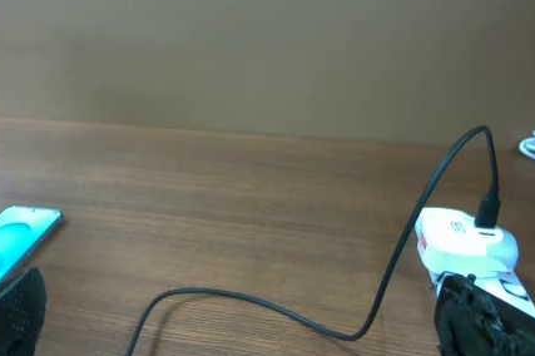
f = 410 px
Q1. Give the horizontal offset in the image from the fingertips to the phone at 4,241. A rough figure will do.
A1. left: 23 cm

Q2. Distance from the jaw tips to the phone at 4,241 along the approach axis? A rough figure will do.
A2. 24 cm

